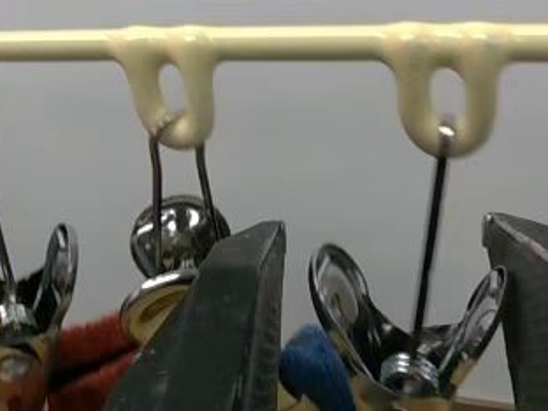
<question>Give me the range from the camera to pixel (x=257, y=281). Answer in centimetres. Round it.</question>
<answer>It's 8 centimetres away.</answer>
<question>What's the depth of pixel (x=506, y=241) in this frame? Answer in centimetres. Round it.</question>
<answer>Depth: 10 centimetres.</answer>
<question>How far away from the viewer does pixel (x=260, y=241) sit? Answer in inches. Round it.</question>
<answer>Approximately 4 inches.</answer>
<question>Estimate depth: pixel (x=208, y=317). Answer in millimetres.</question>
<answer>The camera is 76 millimetres from pixel (x=208, y=317).</answer>
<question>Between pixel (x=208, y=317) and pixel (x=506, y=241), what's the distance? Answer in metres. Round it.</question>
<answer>About 0.05 metres.</answer>
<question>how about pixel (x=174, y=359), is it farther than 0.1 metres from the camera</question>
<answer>No</answer>
